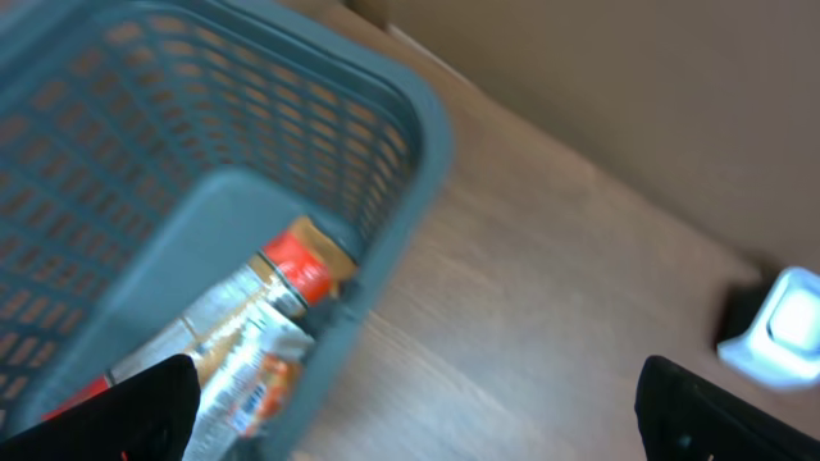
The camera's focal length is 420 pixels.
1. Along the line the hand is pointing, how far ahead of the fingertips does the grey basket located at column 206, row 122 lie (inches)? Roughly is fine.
Around 14in
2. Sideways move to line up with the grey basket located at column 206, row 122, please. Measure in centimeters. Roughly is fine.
21cm to the left
